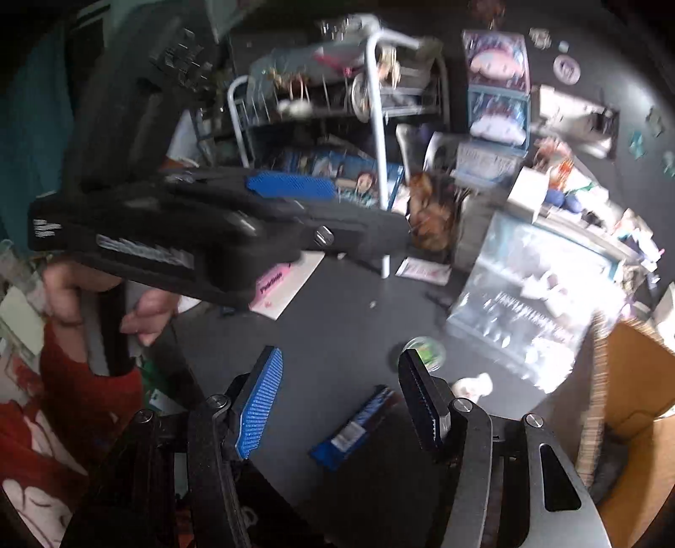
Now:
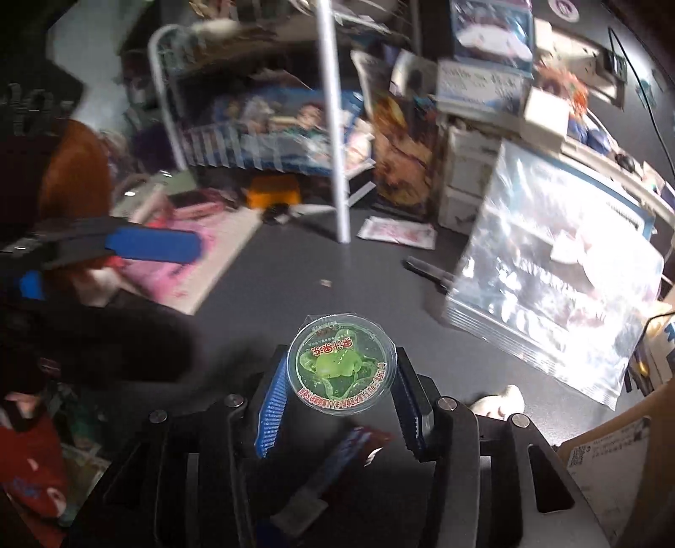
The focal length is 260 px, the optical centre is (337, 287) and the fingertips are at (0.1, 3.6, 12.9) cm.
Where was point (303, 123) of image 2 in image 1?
[360, 188]
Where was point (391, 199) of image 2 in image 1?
[421, 245]
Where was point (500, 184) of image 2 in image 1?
[490, 243]
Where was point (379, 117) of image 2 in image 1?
[414, 186]
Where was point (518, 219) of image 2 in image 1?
[500, 268]
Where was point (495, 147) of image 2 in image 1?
[491, 214]
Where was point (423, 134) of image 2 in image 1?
[445, 199]
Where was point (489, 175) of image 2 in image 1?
[485, 235]
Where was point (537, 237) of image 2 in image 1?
[512, 280]
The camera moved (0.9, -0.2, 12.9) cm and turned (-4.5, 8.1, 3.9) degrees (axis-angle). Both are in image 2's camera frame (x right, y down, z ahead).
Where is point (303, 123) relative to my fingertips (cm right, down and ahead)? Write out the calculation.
Match in image 1: (360, 188)
Lens distortion: too large to triangulate
Depth by eye ~ 25.8 cm
Right of the camera ~ -3.9 cm
Down from the camera ~ -19.2 cm
From the fingertips = (right, down, depth) - fingertips = (-3.9, -19.2, 25.8) - (0.1, 3.6, 12.9) = (-4.0, -22.8, 12.9) cm
Between the fingers? no
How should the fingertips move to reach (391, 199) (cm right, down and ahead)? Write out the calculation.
Match in image 1: (421, 245)
Lens distortion: too large to triangulate
Depth by eye ~ 32.3 cm
Right of the camera ~ 7.1 cm
Down from the camera ~ -11.6 cm
From the fingertips = (right, down, depth) - fingertips = (7.1, -11.6, 32.3) - (0.1, 3.6, 12.9) = (7.0, -15.2, 19.4) cm
Between the fingers? no
